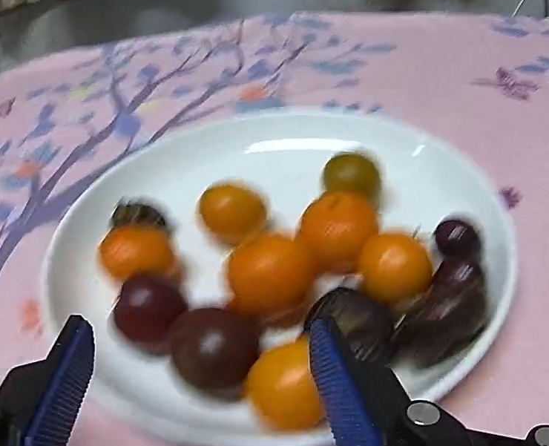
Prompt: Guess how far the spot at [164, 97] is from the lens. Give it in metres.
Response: 0.450

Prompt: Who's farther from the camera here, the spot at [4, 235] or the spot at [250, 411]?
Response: spot at [4, 235]

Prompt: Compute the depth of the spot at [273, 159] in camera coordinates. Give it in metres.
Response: 0.326

